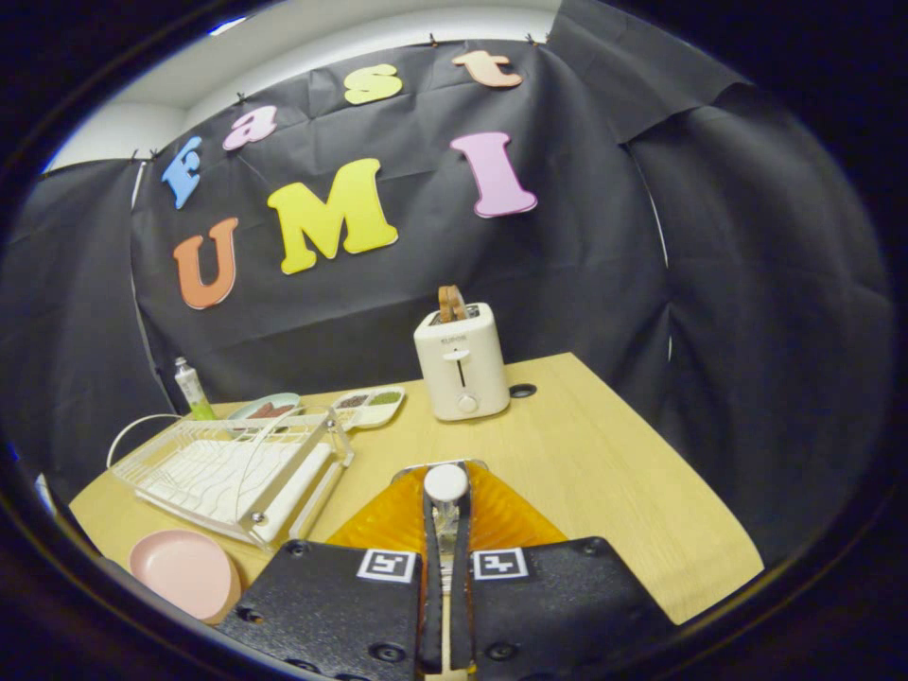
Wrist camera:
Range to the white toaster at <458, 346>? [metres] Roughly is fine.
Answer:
0.40 m
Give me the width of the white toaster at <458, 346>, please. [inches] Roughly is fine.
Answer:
4 in
